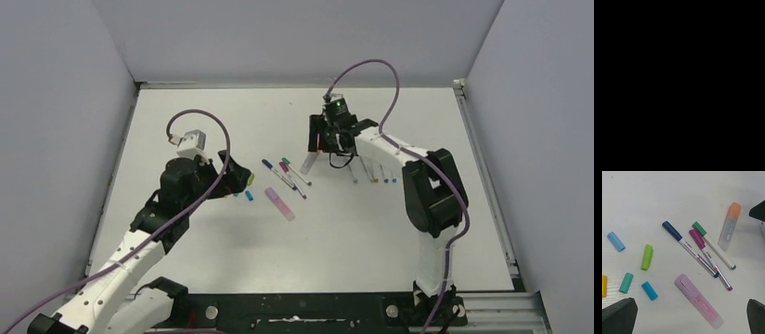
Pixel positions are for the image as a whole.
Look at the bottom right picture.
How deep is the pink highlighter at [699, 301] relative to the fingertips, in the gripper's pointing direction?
0.101 meters
